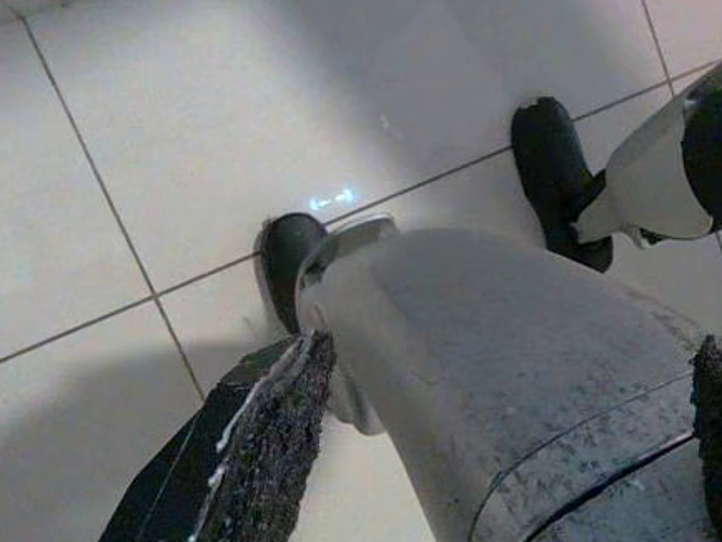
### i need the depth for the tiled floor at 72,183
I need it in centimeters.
58.9 cm

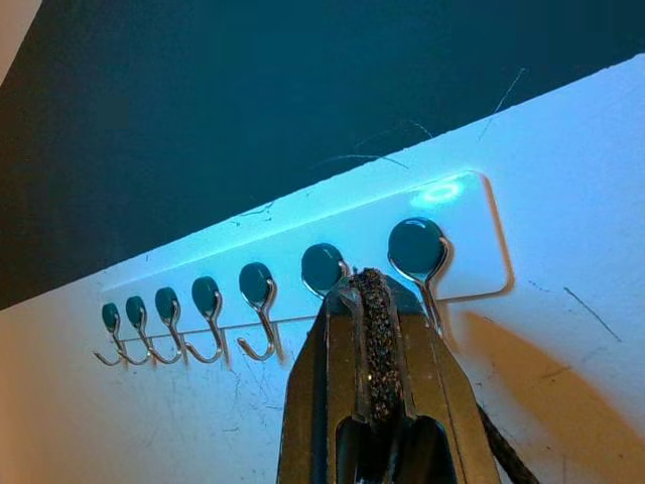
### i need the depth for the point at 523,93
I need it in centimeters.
10.4 cm

